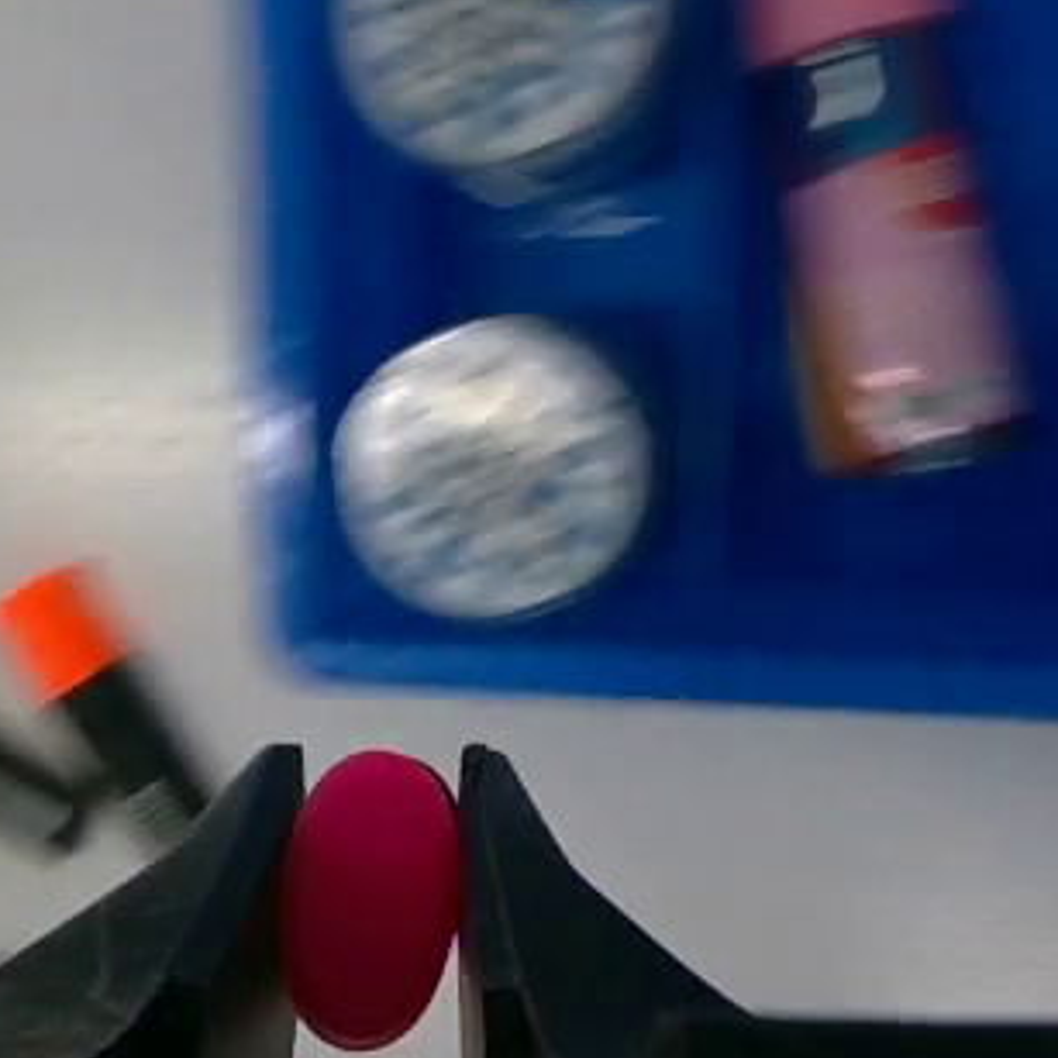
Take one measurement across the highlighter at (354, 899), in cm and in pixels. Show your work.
Real size ~ 1.3 cm
Endpoints: (280, 899), (460, 899)
Size in the image = 460 - 280 = 180 px
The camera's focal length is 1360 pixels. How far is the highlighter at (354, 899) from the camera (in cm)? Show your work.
Distance from the camera = focal length * real size / size in the image = 1360 * 1.3 / 180 = 9.8 cm
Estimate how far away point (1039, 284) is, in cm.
31.5
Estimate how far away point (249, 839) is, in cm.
11.4
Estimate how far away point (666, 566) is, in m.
0.345
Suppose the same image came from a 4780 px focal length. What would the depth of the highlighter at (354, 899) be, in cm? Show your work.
Distance from the camera = focal length * real size / size in the image = 4780 * 1.3 / 180 = 34.5 cm
